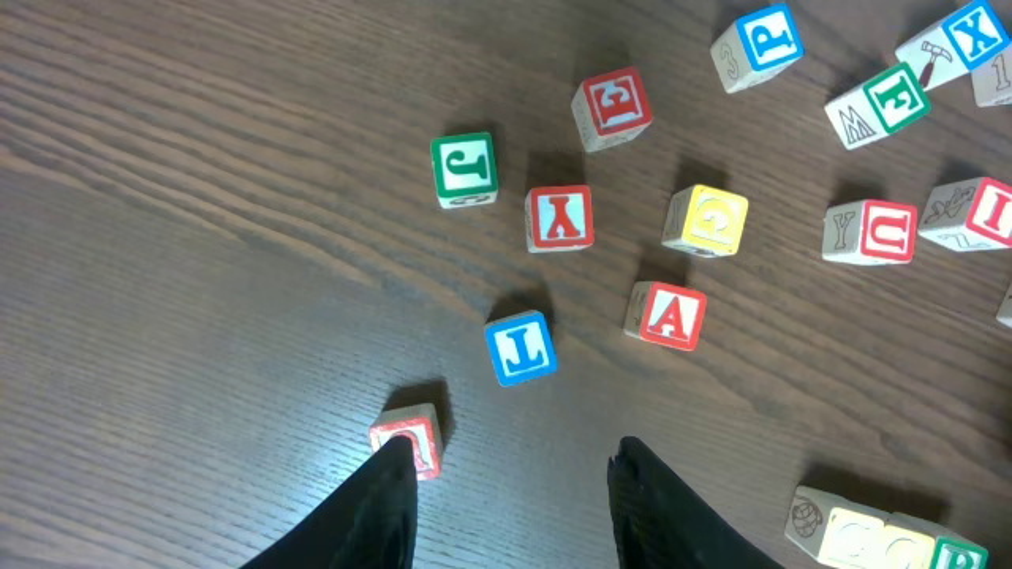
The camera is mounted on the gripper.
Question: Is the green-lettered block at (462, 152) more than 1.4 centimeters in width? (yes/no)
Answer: yes

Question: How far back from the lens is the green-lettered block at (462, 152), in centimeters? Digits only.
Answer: 25.1

